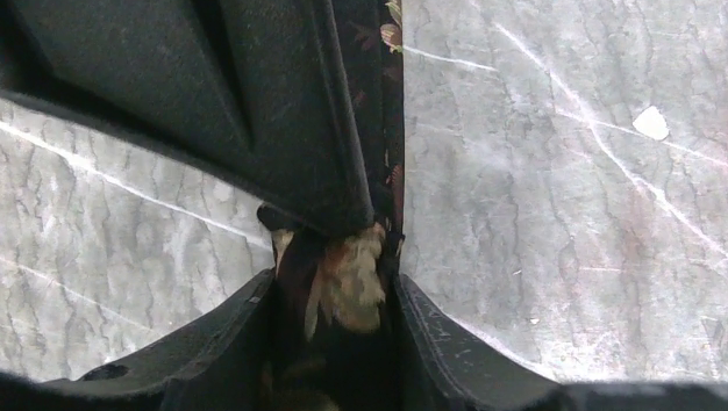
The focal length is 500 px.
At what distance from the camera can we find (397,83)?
0.158 metres

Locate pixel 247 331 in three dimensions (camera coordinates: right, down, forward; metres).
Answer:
(-0.026, 0.028, 0.110)

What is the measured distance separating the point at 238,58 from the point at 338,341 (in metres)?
0.073

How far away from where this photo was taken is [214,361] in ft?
0.284

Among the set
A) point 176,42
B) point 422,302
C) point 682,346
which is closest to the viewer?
point 176,42

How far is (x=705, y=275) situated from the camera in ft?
0.477

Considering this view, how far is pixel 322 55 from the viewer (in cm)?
9.5

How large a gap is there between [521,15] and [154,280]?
145 mm

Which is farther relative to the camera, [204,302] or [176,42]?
[204,302]

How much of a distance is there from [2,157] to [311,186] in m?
0.129

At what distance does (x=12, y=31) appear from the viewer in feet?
0.290

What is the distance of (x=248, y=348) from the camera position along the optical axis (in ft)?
0.374

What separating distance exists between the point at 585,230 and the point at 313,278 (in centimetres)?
8.2

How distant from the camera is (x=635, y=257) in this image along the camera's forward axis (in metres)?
0.148

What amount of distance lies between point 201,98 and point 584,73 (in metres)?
0.117

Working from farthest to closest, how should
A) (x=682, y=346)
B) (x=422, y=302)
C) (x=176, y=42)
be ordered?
1. (x=682, y=346)
2. (x=422, y=302)
3. (x=176, y=42)

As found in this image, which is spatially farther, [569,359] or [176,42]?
[569,359]

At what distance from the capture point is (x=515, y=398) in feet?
0.206

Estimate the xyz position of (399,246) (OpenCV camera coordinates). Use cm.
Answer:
(1.1, 1.3, 15.1)

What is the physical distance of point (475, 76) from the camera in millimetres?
160

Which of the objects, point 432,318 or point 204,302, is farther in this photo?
point 204,302

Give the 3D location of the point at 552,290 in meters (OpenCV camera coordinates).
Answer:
(0.056, 0.026, 0.149)

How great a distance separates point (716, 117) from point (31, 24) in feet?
0.577
